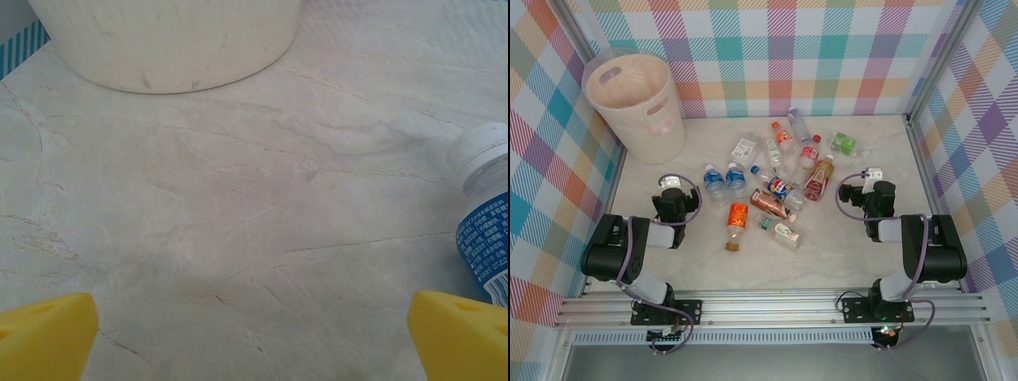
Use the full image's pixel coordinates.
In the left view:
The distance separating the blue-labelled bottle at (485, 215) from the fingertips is 9.9 centimetres.
